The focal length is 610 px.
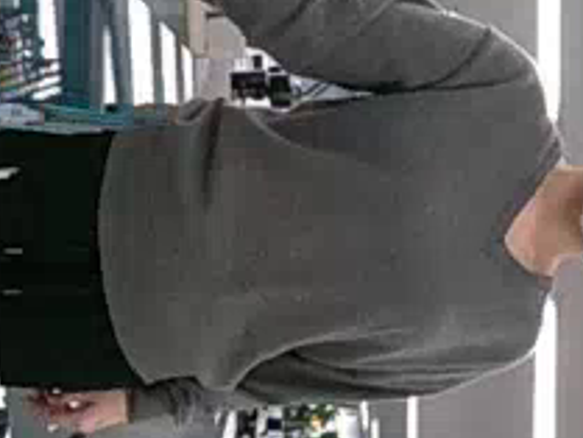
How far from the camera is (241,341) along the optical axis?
70.9 cm

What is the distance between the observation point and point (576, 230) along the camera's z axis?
721 millimetres

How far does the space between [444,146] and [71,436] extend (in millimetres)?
2483

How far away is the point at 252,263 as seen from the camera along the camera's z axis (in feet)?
2.250

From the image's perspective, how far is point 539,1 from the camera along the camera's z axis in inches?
161.00

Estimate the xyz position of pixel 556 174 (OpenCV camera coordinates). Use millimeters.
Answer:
(304, -51, 731)

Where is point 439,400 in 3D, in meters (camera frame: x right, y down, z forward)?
(1.722, 2.145, 7.258)

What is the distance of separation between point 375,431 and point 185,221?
10370 mm

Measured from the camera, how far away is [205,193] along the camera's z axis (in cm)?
69.4

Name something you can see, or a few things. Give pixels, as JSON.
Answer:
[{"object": "crate", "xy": [101, 12]}]

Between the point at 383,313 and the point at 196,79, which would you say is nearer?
the point at 383,313

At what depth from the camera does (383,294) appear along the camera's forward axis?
2.284ft

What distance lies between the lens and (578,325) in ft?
12.224

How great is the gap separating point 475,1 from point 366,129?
5331 mm

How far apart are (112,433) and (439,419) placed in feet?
16.467

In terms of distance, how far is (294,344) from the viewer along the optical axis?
0.706m

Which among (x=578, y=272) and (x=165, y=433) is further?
(x=165, y=433)

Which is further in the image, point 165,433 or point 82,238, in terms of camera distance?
point 165,433
